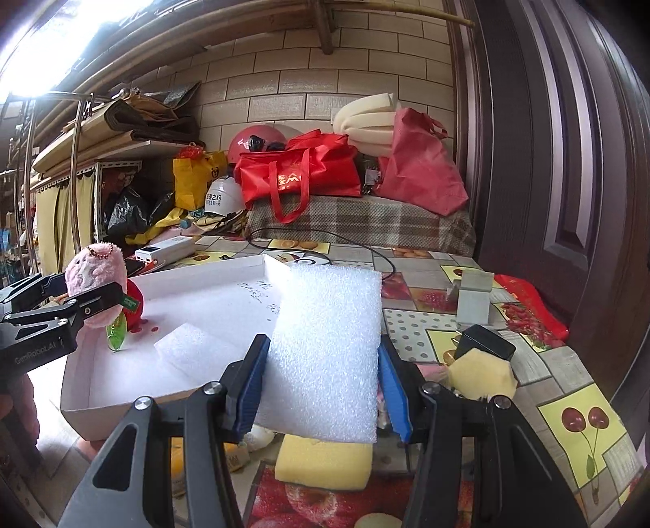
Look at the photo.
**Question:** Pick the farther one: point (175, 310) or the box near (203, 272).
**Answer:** the box near (203, 272)

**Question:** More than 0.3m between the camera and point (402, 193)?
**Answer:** yep

